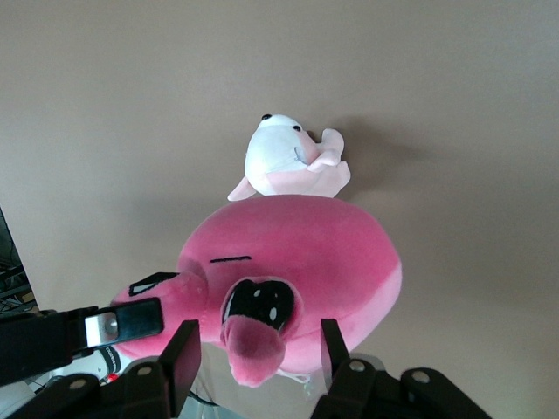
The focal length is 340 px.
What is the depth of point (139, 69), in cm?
70.6
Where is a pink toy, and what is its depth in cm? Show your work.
Pixel: (272, 265)
Edge pixels: (198, 227), (318, 367)
Span in pixels = √((318 − 198)² + (367 − 227)²) = 184 px
True span ≈ 11.5 cm
Distance from the camera = focal length × true span ÷ span in pixels = 340 × 11.5 ÷ 184 = 21.2 cm
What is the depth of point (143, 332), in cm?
19.7
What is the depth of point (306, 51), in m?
0.524
